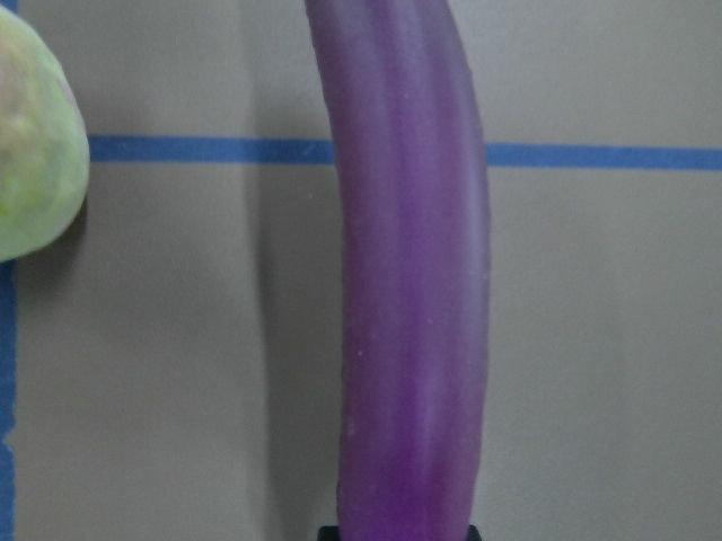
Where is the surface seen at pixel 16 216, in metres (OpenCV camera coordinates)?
(-0.097, -0.016, 0.146)

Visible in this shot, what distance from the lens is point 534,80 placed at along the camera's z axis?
216 millimetres

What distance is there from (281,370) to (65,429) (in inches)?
3.03

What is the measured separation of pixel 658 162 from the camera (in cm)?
22.4

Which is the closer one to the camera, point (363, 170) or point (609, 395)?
point (363, 170)

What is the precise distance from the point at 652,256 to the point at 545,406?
3.11 inches

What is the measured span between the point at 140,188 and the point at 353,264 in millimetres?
99

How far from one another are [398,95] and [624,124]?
0.465 ft

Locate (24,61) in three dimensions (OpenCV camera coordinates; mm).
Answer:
(-87, -55, 135)

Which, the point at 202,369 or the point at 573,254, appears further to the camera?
the point at 573,254

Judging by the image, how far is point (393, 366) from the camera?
5.14 inches

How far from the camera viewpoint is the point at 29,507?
7.08 inches

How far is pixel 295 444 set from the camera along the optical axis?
0.636ft

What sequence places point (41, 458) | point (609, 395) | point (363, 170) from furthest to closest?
1. point (609, 395)
2. point (41, 458)
3. point (363, 170)

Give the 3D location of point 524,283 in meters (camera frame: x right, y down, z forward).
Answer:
(0.066, 0.004, 0.212)

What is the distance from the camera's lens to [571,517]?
210 millimetres

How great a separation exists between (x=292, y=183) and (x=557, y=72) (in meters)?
0.120

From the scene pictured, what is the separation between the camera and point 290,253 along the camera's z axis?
0.647 ft

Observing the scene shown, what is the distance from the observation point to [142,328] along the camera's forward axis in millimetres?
188

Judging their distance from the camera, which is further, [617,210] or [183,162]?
[617,210]

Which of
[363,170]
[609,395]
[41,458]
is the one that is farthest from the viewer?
[609,395]

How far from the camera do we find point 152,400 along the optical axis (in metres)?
0.187

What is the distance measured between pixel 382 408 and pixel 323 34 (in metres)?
0.097
